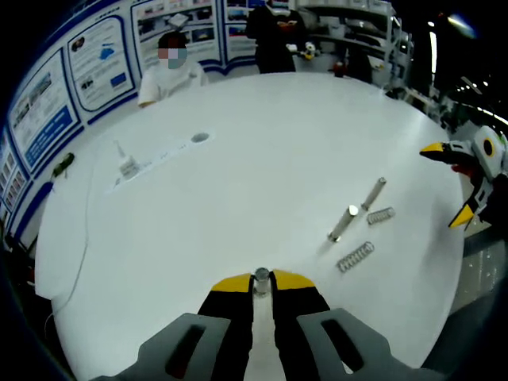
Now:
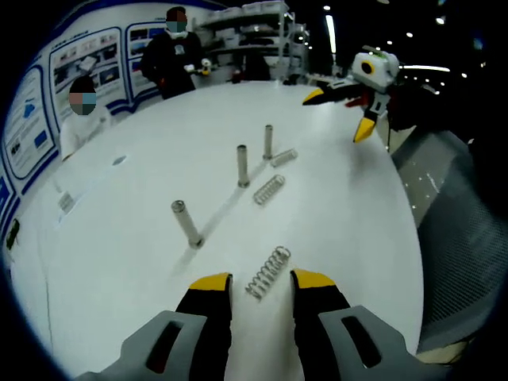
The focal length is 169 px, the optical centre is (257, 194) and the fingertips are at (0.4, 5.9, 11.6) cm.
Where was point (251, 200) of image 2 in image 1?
[334, 264]
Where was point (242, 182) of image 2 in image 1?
[333, 235]
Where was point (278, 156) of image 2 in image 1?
[376, 213]
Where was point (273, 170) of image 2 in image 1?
[367, 228]
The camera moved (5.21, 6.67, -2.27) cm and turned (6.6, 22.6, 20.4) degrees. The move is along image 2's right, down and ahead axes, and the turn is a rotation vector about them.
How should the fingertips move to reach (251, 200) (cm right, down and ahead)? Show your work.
In image 1: (334, 264)
Lens distortion: noticeable, but triangulation still works here
Without the rotation = (334, 264) rotated by (-6.6, -22.6, -20.4) degrees = (286, 260)
Disparity in y = 260 - 200 = 60 px
Pixels from centre = 260 - 194 = 66 px
Depth = (focal length * move down - pixels from centre * move ahead) / disparity = (169 * 6.67 - 66 * (-2.27)) / 60 = (1127.23 - (-149.82)) / 60 = 1277.05 / 60 = 21.3 cm
Right of the camera = (x - centre x) * depth / focal length = (251 - 257) * 21.3 / 169 = -0.8 cm
Down from the camera = (y - centre y) * depth / focal length = (200 - 194) * 21.3 / 169 = 0.8 cm
From the fingertips = (right, down, depth) - fingertips = (-0.8, 0.8, 21.3) - (0.4, 5.9, 11.6) = (-1.2, -5.1, 9.7) cm
Between the fingers? no
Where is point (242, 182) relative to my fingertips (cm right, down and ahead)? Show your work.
In image 1: (333, 235)
Lens distortion: small
Without the rotation = (333, 235) rotated by (-6.6, -22.6, -20.4) degrees = (276, 235)
Disparity in y = 235 - 182 = 53 px
Pixels from centre = 235 - 194 = 41 px
Depth = (focal length * move down - pixels from centre * move ahead) / disparity = (169 * 6.67 - 41 * (-2.27)) / 53 = (1127.23 - (-93.07)) / 53 = 1220.3 / 53 = 23.0 cm
Right of the camera = (x - centre x) * depth / focal length = (242 - 257) * 23.0 / 169 = -2.0 cm
Down from the camera = (y - centre y) * depth / focal length = (182 - 194) * 23.0 / 169 = -1.6 cm
From the fingertips = (right, down, depth) - fingertips = (-2.0, -1.6, 23.0) - (0.4, 5.9, 11.6) = (-2.4, -7.5, 11.4) cm
Between the fingers? no
